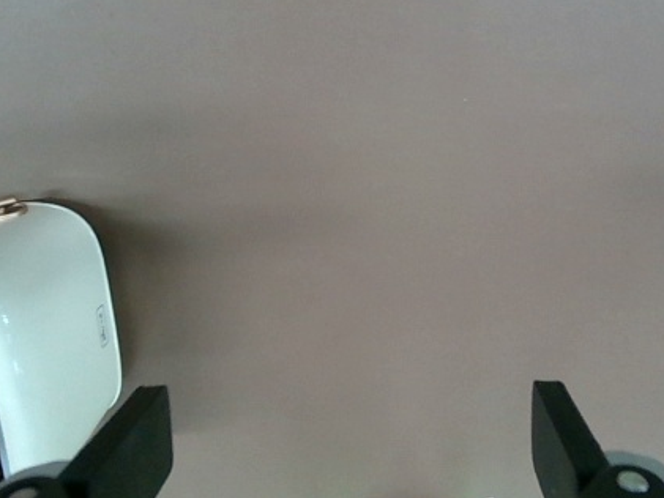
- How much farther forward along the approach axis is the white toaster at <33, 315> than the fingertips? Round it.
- 30 cm.
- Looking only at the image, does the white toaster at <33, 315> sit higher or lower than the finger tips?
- Higher.
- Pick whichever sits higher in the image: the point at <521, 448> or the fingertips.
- The fingertips.
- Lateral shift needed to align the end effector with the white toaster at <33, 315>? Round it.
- Left 27 cm.
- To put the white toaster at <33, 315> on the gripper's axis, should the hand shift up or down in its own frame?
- Down.
